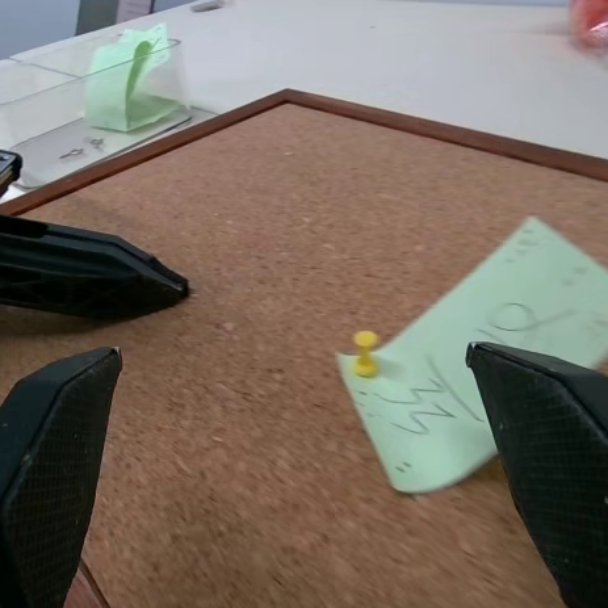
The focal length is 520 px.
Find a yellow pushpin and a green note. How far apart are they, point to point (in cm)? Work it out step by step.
Yellow pushpin: pixel (365, 340), depth ≈ 15.2 cm
Green note: pixel (117, 104), depth ≈ 38.1 cm
Difference across the image ≈ 20.9 cm
Depth difference = 38.1 - 15.2 = 22.9 cm
Straight-line distance = √(difference across the image² + depth difference²) = √(20.9² + 22.9²) = 31.0 cm
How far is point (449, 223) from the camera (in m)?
0.217
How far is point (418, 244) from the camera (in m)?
0.208
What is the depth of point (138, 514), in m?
0.132
